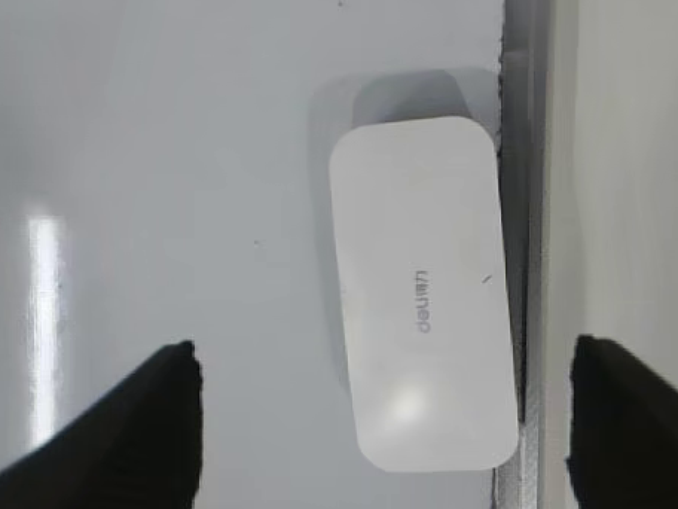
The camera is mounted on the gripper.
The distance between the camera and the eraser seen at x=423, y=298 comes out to 25.5 cm.
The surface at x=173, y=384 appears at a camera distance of 10.7 cm.
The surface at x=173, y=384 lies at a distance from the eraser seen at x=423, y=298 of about 15.7 cm.
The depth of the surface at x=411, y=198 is 25.3 cm.
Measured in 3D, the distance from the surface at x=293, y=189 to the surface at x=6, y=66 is 12.8 cm.
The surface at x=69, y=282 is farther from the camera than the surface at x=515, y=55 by 5.1 cm.
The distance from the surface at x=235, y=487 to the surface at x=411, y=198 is 14.6 cm.
